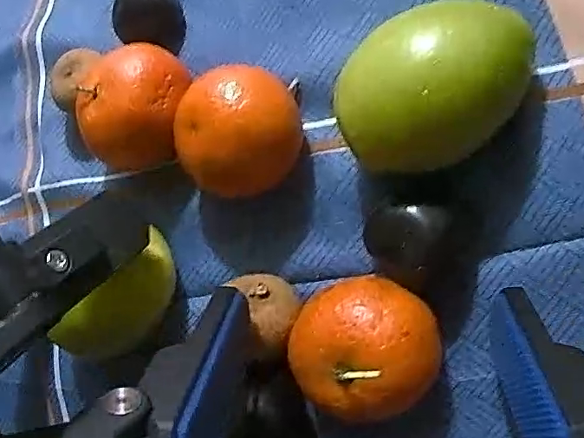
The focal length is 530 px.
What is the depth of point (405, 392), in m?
0.12
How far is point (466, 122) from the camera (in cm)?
11.9
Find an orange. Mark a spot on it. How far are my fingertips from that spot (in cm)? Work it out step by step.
Where the fingertips would meet: at (369, 308), depth ≈ 12.9 cm
Orange: at (365, 343), depth ≈ 11.4 cm
Forward = object depth − fingertip depth = 11.4 − 12.9 = -1.5 cm
Right of the fingertips ≈ -0.1 cm
Down from the fingertips ≈ 0.4 cm
Distance = √(forward² + right² + down²) = √((-1.5)² + (-0.1)² + 0.4²) = 1.6 cm
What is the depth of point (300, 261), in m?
0.15
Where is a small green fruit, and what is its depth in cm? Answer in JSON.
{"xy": [119, 316], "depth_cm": 13.6}
